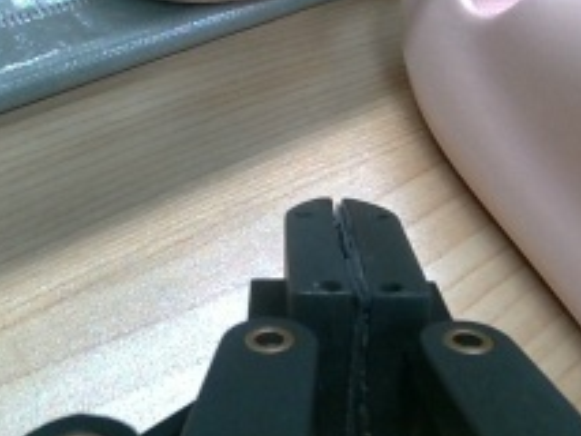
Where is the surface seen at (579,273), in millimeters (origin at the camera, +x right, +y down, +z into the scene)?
(68, 13, 138)

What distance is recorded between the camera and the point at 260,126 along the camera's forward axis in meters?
0.169

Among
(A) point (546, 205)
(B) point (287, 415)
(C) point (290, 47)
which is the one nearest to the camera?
(B) point (287, 415)

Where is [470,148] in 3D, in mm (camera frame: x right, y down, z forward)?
(47, -18, 157)

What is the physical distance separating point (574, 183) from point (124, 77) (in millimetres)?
121

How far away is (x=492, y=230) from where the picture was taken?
16.3 centimetres

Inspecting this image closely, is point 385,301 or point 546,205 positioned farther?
point 546,205

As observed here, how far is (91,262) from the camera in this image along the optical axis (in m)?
0.139

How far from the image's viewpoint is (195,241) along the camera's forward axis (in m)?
0.146

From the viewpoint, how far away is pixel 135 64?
17.2 centimetres

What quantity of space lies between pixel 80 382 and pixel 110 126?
7.0 cm

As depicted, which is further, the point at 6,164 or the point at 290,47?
the point at 290,47

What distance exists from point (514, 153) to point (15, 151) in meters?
0.125

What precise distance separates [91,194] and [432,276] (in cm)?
8.8

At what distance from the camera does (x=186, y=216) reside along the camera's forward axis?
14.9cm

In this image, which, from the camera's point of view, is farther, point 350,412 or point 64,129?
point 64,129

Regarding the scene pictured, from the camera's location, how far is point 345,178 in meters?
0.164

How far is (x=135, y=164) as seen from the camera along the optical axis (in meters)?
0.155

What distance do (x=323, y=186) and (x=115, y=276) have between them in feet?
0.193

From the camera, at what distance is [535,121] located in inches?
5.49

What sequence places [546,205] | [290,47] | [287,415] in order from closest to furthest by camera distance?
[287,415] → [546,205] → [290,47]

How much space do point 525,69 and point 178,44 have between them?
9.6cm

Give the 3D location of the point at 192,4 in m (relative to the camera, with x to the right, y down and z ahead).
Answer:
(-0.029, -0.063, 0.180)
